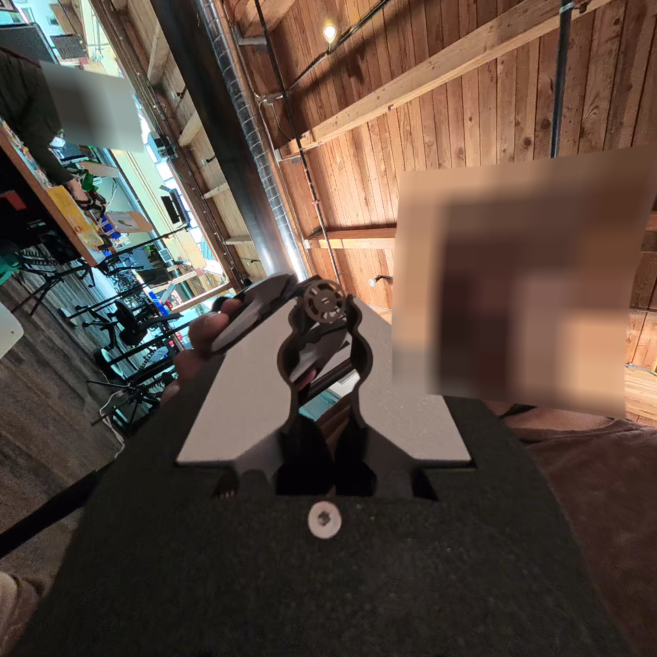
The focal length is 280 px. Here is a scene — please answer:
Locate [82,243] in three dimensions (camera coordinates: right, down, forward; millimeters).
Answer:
(-1048, -364, 1176)

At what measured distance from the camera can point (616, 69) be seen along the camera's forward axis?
1578 millimetres

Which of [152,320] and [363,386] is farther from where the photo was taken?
[152,320]

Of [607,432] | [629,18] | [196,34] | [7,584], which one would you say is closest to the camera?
[7,584]

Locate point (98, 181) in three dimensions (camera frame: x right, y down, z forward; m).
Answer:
(-2.470, -1.575, 2.954)

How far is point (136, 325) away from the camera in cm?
357.9

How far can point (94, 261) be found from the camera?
120.7 centimetres

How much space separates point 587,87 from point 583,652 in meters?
2.735

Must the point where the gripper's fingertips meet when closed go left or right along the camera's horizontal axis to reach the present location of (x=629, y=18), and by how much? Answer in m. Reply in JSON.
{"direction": "right", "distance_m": 1.602}

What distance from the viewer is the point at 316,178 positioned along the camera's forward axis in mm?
3971

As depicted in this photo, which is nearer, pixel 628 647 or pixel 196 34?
pixel 628 647

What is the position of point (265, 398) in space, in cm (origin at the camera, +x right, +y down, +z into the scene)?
(-1.8, 2.0, 7.9)

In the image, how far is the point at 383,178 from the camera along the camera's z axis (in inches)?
122.67

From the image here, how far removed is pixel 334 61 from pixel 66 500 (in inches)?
154.05

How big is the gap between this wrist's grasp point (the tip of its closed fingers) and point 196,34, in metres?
4.547

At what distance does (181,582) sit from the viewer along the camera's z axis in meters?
0.043

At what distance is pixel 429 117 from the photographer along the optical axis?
2453 mm

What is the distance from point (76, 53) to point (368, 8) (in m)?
4.737

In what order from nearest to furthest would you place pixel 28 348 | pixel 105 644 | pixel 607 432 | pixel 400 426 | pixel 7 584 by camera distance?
1. pixel 105 644
2. pixel 400 426
3. pixel 7 584
4. pixel 607 432
5. pixel 28 348

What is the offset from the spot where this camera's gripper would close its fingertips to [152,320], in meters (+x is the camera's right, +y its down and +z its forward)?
(-2.355, -0.089, 3.535)

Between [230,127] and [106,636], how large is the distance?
14.656 feet

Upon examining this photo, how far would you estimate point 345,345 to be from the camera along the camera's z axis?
1.825 ft

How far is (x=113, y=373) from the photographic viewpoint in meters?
3.003

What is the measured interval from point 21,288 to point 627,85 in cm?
444.0

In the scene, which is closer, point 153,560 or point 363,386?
point 153,560

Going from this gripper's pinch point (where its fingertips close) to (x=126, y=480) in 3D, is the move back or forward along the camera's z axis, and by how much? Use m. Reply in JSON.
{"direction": "back", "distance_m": 0.093}

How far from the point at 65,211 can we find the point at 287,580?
64.19 inches
